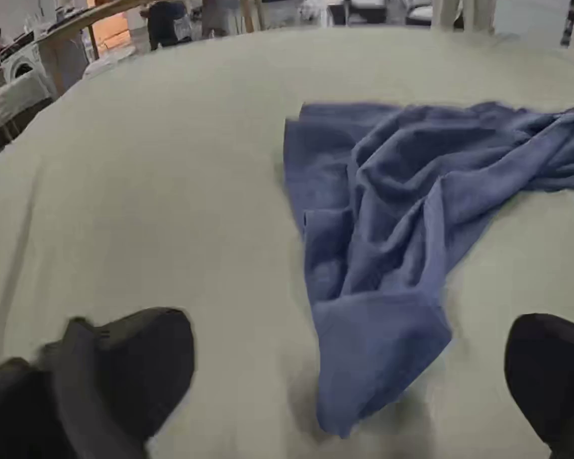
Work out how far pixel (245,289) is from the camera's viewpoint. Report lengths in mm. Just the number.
194
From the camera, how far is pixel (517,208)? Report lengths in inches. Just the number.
7.5
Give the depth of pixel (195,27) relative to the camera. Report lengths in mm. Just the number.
1999
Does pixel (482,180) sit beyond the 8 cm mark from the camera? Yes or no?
Yes
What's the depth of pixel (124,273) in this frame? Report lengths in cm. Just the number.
21.6
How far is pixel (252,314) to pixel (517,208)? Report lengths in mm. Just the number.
230
